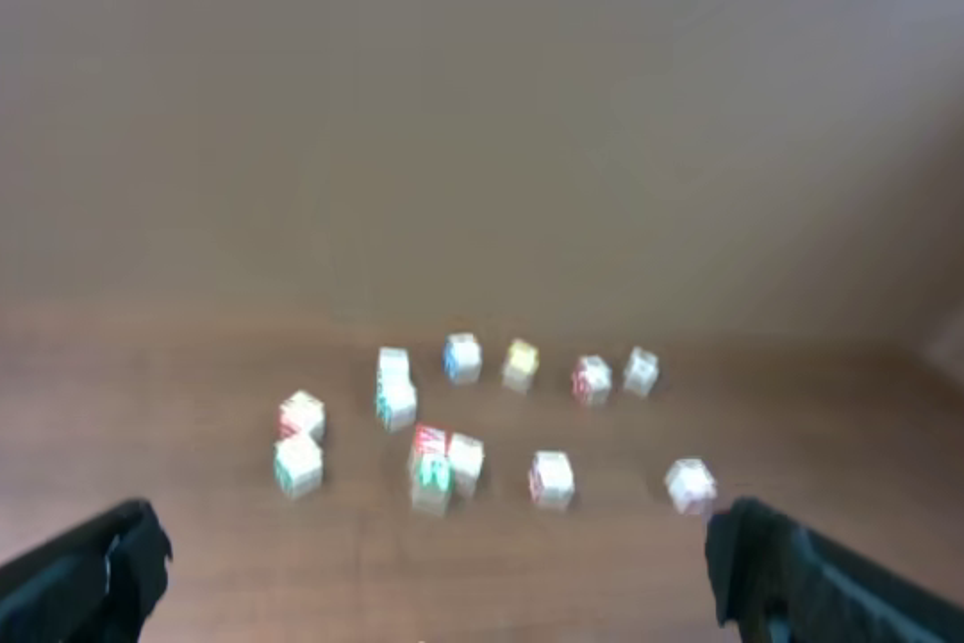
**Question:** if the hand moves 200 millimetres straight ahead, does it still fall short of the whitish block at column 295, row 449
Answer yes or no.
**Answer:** Yes.

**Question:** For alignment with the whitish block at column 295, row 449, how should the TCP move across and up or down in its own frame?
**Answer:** 5 inches left; 9 inches down.

